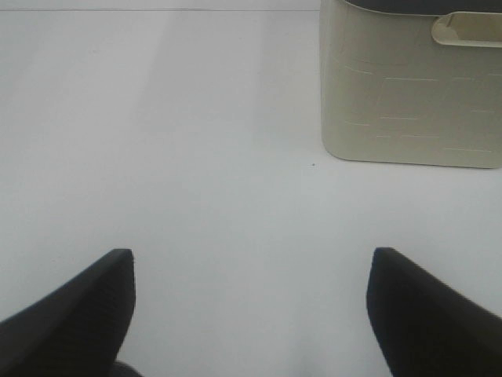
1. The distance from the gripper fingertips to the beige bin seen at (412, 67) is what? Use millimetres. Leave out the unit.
291
